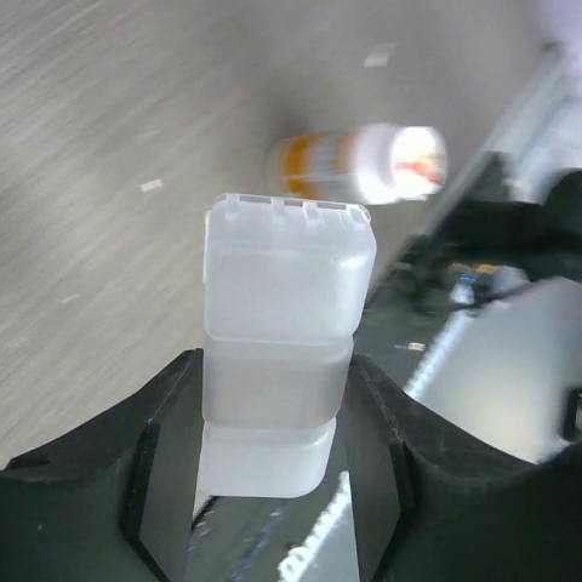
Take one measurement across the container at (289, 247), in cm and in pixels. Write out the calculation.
True span ≈ 3.6 cm
Edges: (205, 343), (352, 351)
Span in the image = sqrt((352 - 205)^2 + (351 - 343)^2) = 147 px
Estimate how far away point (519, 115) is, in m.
0.59
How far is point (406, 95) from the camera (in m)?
0.46
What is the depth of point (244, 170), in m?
0.35
